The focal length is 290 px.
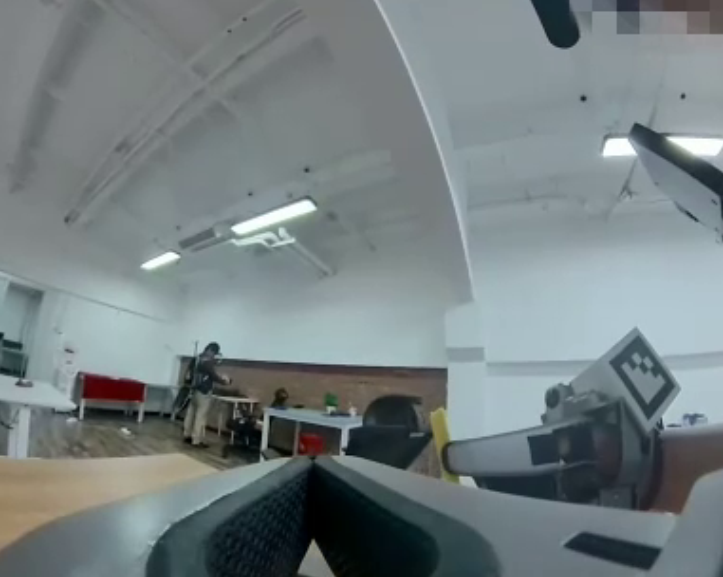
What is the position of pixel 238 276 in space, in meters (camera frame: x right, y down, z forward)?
(-2.275, -0.262, 5.002)

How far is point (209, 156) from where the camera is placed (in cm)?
280.6

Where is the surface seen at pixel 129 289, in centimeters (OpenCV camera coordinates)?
(-450.0, -7.6, 450.4)

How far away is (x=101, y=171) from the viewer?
269.9cm

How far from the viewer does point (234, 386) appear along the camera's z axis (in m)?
4.298

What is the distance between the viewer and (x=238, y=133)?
2.574 meters

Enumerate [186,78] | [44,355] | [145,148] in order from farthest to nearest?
1. [44,355]
2. [145,148]
3. [186,78]

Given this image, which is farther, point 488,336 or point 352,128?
point 488,336

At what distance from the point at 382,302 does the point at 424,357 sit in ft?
2.960

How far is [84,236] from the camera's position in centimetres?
380.1

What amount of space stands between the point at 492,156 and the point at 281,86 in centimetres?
206.0

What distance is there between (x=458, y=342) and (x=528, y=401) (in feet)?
3.268

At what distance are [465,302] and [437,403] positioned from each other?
47.40 inches

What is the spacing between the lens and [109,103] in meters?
1.968

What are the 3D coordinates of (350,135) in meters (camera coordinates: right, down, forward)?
(-0.072, -1.484, 2.659)

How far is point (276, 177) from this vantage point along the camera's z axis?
317.8 cm

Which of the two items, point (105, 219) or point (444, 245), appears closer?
point (444, 245)

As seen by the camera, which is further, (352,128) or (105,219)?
(105,219)

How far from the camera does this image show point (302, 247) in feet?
11.667

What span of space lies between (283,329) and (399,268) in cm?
196.0

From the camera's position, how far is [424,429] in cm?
104.3

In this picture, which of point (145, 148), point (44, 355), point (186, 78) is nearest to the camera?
point (186, 78)

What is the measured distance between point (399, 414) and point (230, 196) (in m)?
3.503
